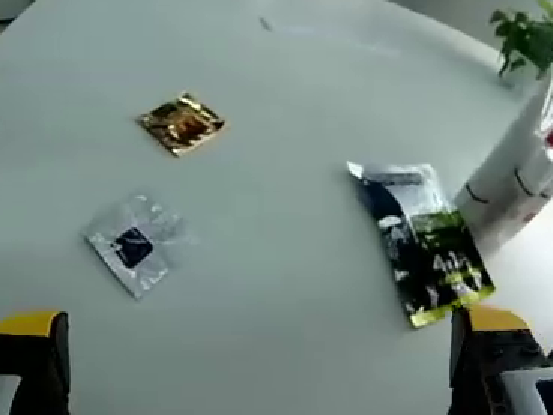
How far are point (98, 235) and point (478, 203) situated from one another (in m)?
0.332

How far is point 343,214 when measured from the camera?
26.1 cm

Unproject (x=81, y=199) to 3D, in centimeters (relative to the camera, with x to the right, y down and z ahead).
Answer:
(-14.2, -0.2, 20.2)

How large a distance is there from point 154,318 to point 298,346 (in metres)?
0.089

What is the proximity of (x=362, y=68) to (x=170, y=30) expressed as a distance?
0.307 meters

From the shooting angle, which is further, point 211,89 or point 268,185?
point 211,89

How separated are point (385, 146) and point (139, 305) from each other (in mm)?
292

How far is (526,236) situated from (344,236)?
0.282m

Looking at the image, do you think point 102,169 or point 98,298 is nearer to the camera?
point 98,298

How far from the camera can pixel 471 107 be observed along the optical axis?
51.6 cm

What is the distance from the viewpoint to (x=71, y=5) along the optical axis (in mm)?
388

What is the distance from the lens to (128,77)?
0.981 feet

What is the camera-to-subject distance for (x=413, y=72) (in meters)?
0.530

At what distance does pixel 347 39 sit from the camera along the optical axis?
0.538m

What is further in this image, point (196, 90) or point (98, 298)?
point (196, 90)

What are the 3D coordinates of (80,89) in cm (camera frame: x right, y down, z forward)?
(-20.5, -11.7, 26.8)

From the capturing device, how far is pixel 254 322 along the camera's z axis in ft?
0.620

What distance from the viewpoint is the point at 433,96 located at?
18.88 inches

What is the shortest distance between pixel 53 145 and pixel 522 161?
417 millimetres

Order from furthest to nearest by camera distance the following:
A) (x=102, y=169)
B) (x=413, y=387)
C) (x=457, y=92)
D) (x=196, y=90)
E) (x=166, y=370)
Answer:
(x=457, y=92)
(x=196, y=90)
(x=102, y=169)
(x=413, y=387)
(x=166, y=370)

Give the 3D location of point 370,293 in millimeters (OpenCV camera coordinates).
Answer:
(69, 65, 221)

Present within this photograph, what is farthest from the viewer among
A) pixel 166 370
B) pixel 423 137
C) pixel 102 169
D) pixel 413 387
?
pixel 423 137

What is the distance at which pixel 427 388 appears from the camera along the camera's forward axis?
0.599 ft
